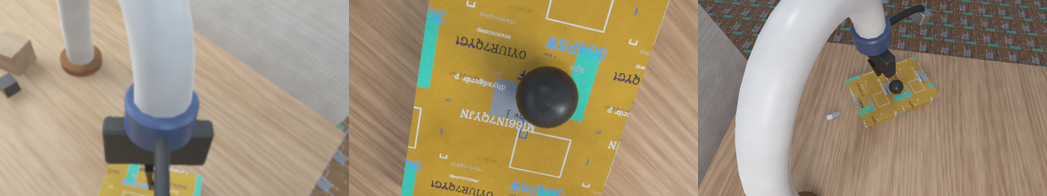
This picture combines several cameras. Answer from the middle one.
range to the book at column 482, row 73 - 0.219 m
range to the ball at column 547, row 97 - 0.182 m
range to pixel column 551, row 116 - 0.186 m
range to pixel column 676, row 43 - 0.244 m
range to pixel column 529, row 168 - 0.241 m
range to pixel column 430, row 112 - 0.225 m
